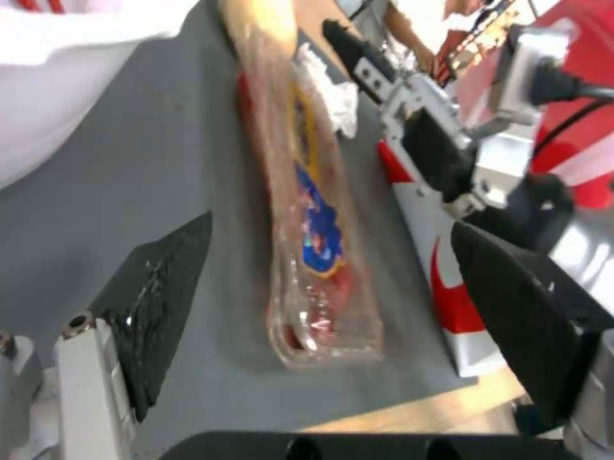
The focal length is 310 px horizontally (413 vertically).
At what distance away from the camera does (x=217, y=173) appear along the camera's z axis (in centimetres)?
20.8

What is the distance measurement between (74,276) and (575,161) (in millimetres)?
375

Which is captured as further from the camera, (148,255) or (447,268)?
(447,268)

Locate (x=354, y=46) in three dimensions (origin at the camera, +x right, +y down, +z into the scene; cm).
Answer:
(3.3, -9.6, 21.3)

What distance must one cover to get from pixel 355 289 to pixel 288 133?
0.316 ft

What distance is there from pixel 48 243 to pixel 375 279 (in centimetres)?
25.0

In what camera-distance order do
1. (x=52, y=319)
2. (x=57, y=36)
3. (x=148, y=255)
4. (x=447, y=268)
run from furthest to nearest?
(x=447, y=268) > (x=52, y=319) > (x=148, y=255) > (x=57, y=36)

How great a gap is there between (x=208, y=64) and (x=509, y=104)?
0.21 metres

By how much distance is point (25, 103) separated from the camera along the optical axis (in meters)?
0.08

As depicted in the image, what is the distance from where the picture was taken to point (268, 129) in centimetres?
21.3

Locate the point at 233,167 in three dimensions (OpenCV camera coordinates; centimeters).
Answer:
(-5.2, -3.4, 22.2)

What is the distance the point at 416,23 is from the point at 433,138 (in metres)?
2.02

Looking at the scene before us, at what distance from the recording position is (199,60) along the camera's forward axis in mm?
239

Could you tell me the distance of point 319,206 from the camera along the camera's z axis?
220mm

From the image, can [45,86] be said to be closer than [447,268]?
Yes

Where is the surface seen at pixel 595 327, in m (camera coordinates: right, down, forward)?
(0.065, 0.016, 0.069)

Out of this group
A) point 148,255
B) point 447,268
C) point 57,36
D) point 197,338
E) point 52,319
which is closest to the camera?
point 57,36

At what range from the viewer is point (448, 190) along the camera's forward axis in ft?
0.67

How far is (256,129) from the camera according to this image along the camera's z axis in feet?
0.73

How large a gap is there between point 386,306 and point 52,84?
27.6 centimetres

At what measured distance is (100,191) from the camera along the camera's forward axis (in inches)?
5.82

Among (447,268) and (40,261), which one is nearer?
(40,261)

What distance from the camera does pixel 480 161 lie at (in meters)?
0.19
